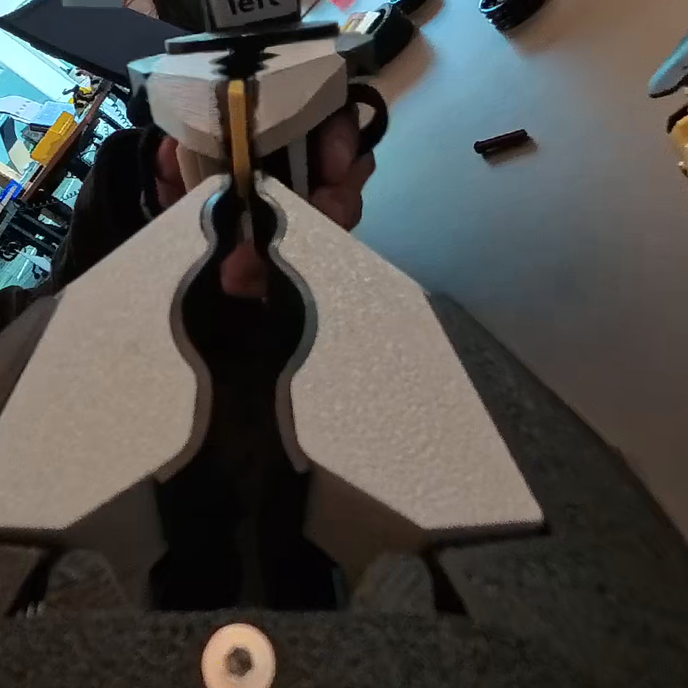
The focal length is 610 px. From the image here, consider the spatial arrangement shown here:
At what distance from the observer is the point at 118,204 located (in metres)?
0.31

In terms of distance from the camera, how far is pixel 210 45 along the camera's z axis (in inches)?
8.48

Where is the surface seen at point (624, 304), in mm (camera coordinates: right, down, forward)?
(79, -15, 194)

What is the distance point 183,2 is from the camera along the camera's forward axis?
2.38 metres

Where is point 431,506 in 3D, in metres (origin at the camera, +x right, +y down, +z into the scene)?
(0.008, 0.016, 0.072)

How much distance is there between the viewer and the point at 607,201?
0.708 feet

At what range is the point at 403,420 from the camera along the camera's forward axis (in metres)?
0.08

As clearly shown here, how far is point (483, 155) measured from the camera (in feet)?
0.91

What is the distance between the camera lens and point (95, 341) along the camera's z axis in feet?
0.28

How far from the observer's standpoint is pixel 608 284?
0.659 ft

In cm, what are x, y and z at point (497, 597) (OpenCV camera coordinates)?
(1.3, 2.3, 6.6)

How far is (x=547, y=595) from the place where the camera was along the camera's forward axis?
0.07 m
